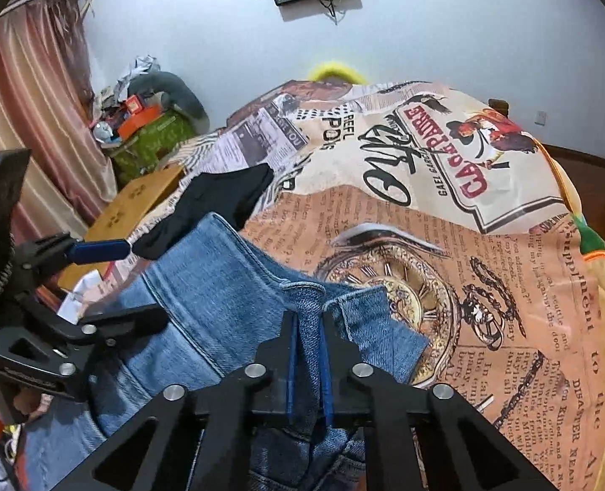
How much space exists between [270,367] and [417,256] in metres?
0.170

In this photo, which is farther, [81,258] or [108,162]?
[108,162]

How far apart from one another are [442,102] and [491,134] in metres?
0.133

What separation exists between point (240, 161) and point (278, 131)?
112 mm

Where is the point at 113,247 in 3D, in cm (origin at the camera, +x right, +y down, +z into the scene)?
(-15.9, 0.0, 17.7)

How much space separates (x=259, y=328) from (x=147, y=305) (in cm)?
6.6

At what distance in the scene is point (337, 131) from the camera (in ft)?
1.638

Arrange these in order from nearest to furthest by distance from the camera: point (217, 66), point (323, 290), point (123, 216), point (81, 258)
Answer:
point (323, 290), point (81, 258), point (123, 216), point (217, 66)

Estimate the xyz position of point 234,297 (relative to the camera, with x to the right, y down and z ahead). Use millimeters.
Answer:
(-37, 28, 137)

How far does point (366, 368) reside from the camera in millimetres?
73

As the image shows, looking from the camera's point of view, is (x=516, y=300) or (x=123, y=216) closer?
(x=516, y=300)

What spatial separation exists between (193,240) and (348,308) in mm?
113

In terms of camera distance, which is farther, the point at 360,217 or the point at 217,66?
the point at 217,66

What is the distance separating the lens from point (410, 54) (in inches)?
38.53

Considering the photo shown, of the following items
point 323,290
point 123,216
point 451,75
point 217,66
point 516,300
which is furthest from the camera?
point 217,66

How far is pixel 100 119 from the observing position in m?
1.283

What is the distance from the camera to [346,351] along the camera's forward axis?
0.280ft

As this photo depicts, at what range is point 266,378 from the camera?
70 mm

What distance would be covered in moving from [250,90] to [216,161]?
106.2 cm

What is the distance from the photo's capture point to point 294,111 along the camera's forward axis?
1.830ft

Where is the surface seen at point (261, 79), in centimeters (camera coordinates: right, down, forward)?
(-24.0, -97.1, 128.3)

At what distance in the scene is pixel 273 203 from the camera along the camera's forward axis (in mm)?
308

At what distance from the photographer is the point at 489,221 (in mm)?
251
